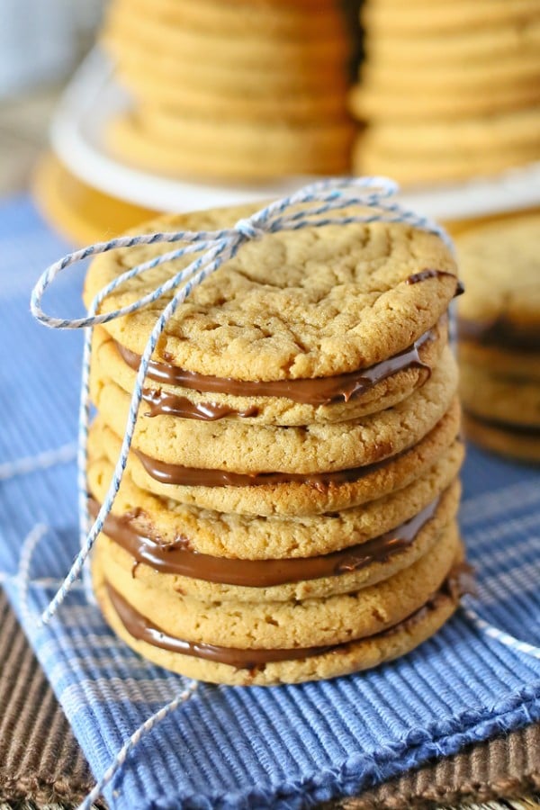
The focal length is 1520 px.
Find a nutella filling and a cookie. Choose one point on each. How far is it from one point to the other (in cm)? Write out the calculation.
Nutella filling: at (275, 654), depth ≈ 30.9 cm
Cookie: at (286, 300), depth ≈ 30.4 cm
Difference across the image ≈ 7.2 cm
Depth difference = 30.9 − 30.4 = 0.5 cm
Total distance = √(difference across the image² + depth difference²) = √(7.2² + 0.5²) = 7.2 cm
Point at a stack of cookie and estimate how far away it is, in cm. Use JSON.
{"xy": [283, 455], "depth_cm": 29.0}
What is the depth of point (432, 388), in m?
0.31
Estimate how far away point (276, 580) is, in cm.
30.0
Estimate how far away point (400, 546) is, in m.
0.31
